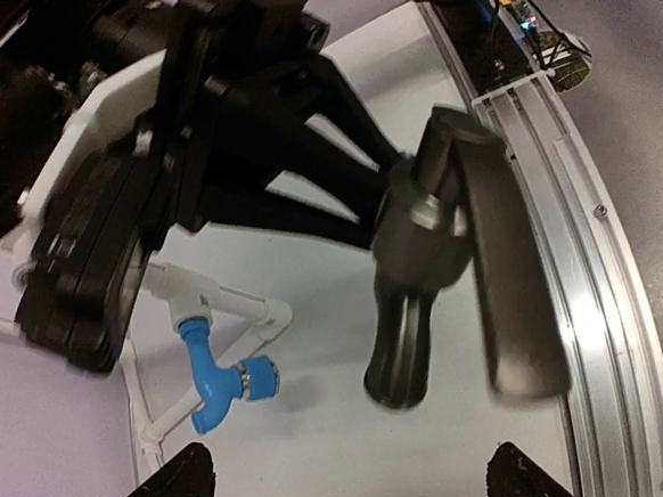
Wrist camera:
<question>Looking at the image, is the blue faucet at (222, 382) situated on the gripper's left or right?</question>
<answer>left</answer>
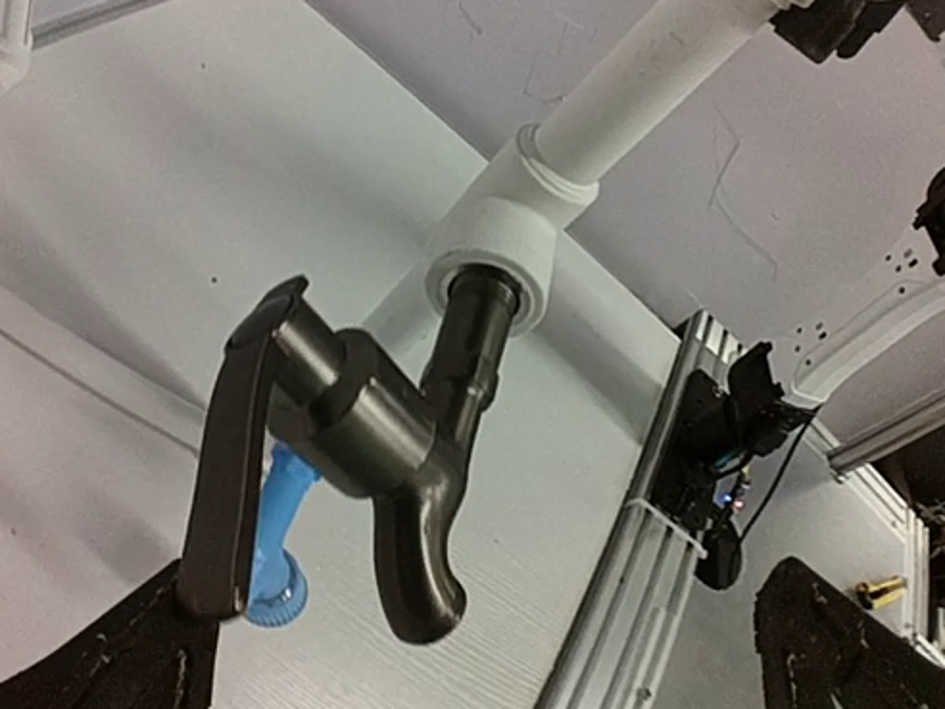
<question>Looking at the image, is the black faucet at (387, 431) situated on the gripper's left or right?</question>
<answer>left</answer>
